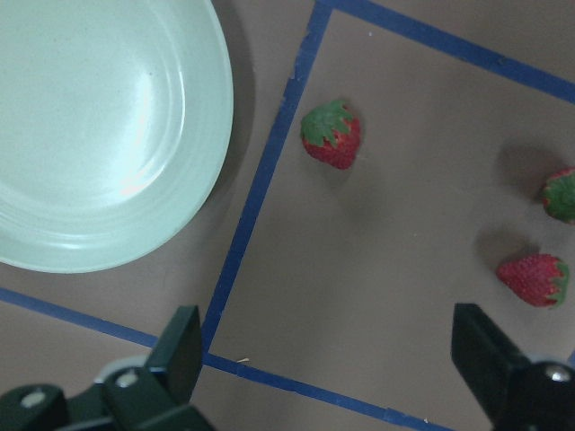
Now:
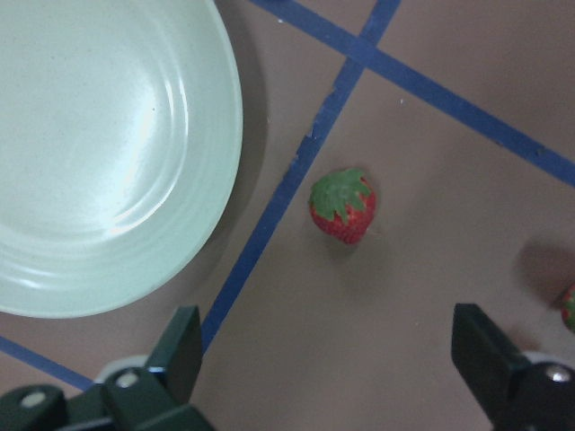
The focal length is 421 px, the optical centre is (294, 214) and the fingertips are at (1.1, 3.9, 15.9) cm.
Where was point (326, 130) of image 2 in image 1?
[307, 71]
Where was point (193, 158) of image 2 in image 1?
[192, 113]
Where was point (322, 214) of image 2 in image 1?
[313, 141]
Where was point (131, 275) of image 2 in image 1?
[154, 225]
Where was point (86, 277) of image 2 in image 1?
[115, 234]
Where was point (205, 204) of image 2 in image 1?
[209, 152]
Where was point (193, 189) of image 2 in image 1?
[197, 140]
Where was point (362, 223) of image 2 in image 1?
[349, 145]
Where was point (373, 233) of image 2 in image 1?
[362, 157]
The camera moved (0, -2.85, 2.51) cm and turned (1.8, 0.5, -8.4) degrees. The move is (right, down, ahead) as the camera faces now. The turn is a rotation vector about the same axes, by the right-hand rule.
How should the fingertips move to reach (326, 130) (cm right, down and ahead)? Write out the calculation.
In image 1: (307, 71)
Lens distortion: small
Without the rotation = (307, 71) rotated by (-1.8, -0.5, 8.4) degrees = (323, 89)
Parallax in y = 89 − 130 = -41 px
Pixels from centre = 89 − 214 = -125 px
Depth = (focal length × move down − pixels from centre × move ahead) / parallax = (421 × (-2.85) − (-125) × 2.51) / (-41) = (-1199.85 − (-313.75)) / (-41) = -886.1 / (-41) = 21.6 cm
Right of the camera = (x − centre x) × depth / focal length = (326 − 294) × 21.6 / 421 = 1.6 cm
Down from the camera = (y − centre y) × depth / focal length = (130 − 214) × 21.6 / 421 = -4.3 cm
From the fingertips = (right, down, depth) − fingertips = (1.6, -4.3, 21.6) − (1.1, 3.9, 15.9) = (0.5, -8.2, 5.7) cm
Between the fingers? no
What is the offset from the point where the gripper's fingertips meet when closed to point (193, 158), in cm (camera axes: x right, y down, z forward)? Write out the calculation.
In image 1: (192, 113)
Lens distortion: small
Without the rotation = (192, 113) rotated by (-1.8, -0.5, 8.4) degrees = (204, 113)
Parallax in y = 113 − 158 = -45 px
Pixels from centre = 113 − 214 = -101 px
Depth = (focal length × move down − pixels from centre × move ahead) / parallax = (421 × (-2.85) − (-101) × 2.51) / (-45) = (-1199.85 − (-253.51)) / (-45) = -946.34 / (-45) = 21.0 cm
Right of the camera = (x − centre x) × depth / focal length = (193 − 294) × 21.0 / 421 = -5.0 cm
Down from the camera = (y − centre y) × depth / focal length = (158 − 214) × 21.0 / 421 = -2.8 cm
From the fingertips = (right, down, depth) − fingertips = (-5.0, -2.8, 21.0) − (1.1, 3.9, 15.9) = (-6.1, -6.7, 5.1) cm
Between the fingers? no
